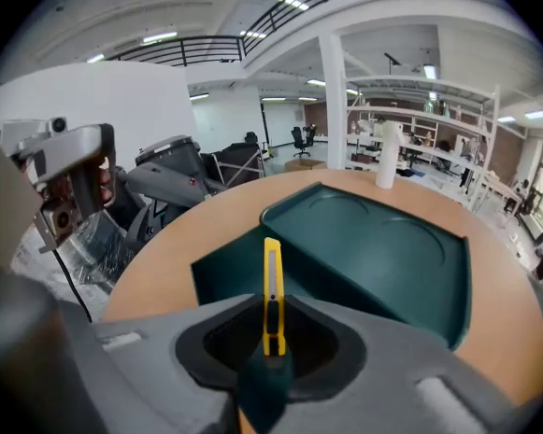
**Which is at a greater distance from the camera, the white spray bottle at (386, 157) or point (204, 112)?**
point (204, 112)

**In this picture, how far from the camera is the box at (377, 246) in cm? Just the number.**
12.5

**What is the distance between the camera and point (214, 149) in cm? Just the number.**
397.7

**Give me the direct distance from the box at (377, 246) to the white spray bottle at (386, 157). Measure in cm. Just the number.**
35.1

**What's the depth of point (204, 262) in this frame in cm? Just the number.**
16.8

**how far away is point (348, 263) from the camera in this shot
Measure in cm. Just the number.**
12.0

